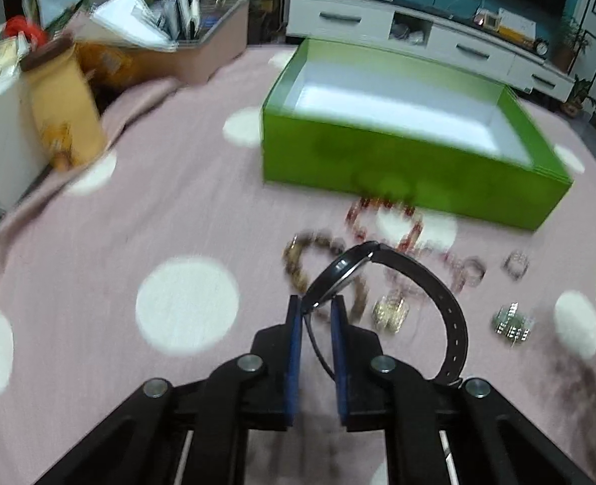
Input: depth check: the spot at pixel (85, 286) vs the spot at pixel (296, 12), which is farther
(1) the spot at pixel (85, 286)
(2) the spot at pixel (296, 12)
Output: 2
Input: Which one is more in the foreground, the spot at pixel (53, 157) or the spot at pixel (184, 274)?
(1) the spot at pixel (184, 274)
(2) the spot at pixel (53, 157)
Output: 1
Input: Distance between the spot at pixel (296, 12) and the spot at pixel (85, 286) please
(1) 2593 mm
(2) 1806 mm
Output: 2
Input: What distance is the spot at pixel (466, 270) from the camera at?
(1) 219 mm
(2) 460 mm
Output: 1
